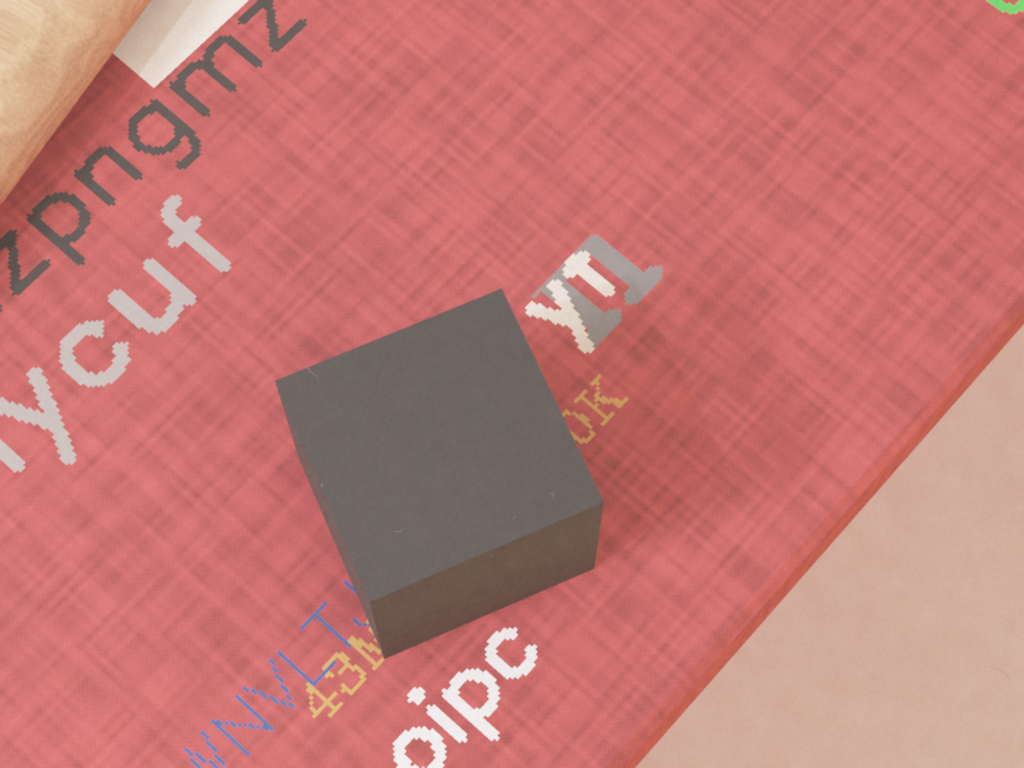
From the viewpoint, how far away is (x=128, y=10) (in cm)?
39.2

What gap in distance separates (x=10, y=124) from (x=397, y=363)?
93mm

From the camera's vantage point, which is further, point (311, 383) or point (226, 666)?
point (226, 666)

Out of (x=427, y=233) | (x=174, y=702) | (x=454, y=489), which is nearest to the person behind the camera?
(x=454, y=489)

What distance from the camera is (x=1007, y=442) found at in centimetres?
104.4

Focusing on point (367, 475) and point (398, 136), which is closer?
point (367, 475)

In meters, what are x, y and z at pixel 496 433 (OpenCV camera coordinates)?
(-0.003, 0.008, 0.335)

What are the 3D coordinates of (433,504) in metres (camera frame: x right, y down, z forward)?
(-0.013, 0.019, 0.331)

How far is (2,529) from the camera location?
372mm

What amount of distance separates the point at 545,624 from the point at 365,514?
51 millimetres

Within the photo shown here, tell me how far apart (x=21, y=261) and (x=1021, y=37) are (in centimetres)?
19.9

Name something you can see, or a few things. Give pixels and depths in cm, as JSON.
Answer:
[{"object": "block", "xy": [444, 471], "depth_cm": 33.3}]

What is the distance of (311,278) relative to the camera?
0.389 metres

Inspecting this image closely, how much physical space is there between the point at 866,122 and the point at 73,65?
0.152 m

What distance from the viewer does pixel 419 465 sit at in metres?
0.333

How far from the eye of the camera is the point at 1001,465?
1040 millimetres

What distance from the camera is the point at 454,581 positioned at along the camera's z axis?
336 millimetres

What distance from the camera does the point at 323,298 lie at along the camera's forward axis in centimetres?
38.7
